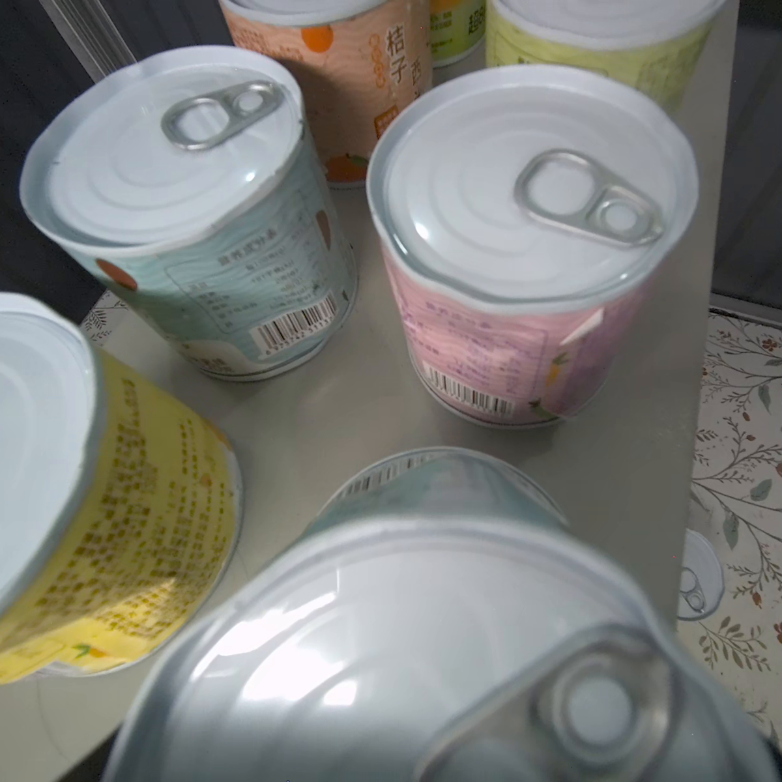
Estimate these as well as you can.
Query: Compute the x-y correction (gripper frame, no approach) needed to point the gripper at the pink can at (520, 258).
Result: right by 19mm, up by 67mm
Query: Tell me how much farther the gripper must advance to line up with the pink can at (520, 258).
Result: about 33mm
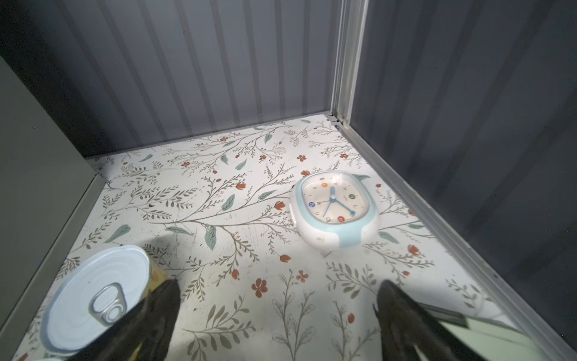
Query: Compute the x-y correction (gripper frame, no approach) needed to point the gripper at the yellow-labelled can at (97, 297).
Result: left by 139mm, down by 63mm
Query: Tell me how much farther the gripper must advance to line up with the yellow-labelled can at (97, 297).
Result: about 40mm
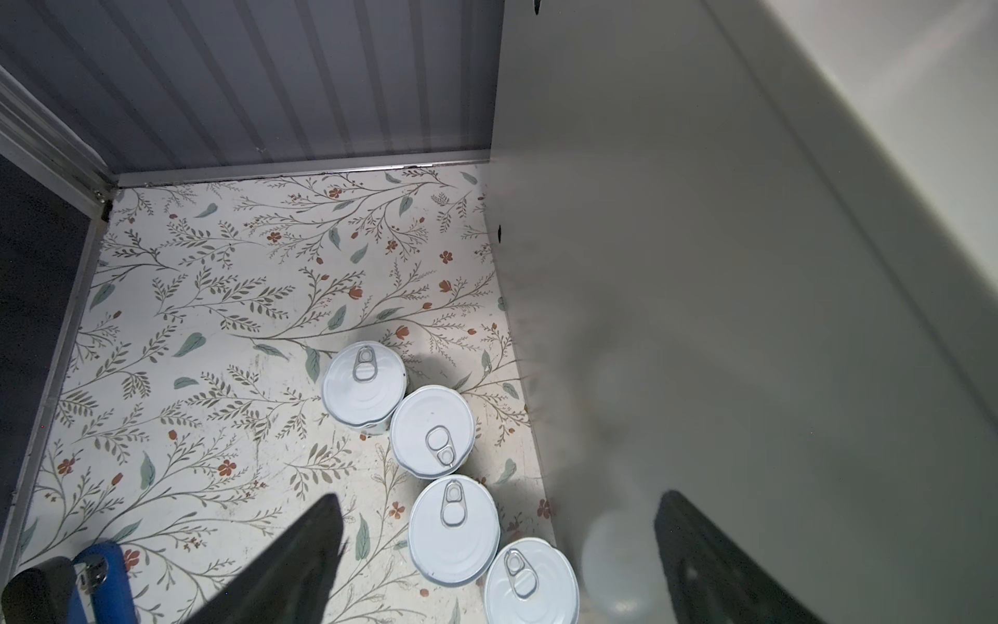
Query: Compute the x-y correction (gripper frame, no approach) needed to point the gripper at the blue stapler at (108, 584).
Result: left by 320mm, down by 228mm
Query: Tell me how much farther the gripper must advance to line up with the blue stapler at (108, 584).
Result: about 106mm
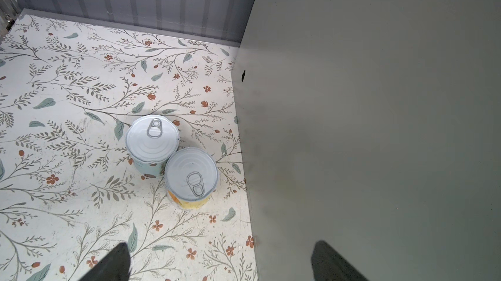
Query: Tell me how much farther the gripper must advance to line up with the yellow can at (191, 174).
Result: about 165mm
